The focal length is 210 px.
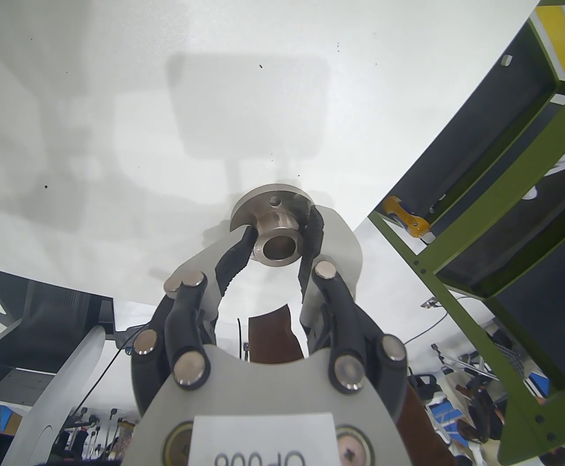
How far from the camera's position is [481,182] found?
71.2 cm

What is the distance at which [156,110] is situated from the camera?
90mm

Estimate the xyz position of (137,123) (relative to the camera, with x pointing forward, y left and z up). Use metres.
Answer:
(0.093, 0.059, 0.046)

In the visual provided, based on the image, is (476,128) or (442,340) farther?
(442,340)

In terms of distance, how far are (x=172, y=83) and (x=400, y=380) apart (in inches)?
5.25

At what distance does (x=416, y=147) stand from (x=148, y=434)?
0.158m

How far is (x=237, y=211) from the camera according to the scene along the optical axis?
12.0 centimetres

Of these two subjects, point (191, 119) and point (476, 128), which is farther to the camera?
point (476, 128)

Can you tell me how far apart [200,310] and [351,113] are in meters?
0.109

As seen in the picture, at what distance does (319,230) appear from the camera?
0.102 m

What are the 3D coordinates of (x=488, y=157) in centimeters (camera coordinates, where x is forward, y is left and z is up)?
(69.6, -79.8, 25.4)

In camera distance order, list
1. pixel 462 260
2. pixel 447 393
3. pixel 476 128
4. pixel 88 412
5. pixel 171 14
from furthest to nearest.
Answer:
1. pixel 447 393
2. pixel 88 412
3. pixel 476 128
4. pixel 462 260
5. pixel 171 14

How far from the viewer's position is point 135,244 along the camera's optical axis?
0.133 metres

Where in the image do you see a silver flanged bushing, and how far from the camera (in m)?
(274, 208), 0.119 m

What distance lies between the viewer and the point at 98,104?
86 millimetres

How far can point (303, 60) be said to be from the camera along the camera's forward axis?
84 mm

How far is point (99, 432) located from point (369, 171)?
3.557 m

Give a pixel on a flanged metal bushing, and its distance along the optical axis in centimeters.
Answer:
(277, 247), 11.9 centimeters

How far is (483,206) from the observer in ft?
1.329
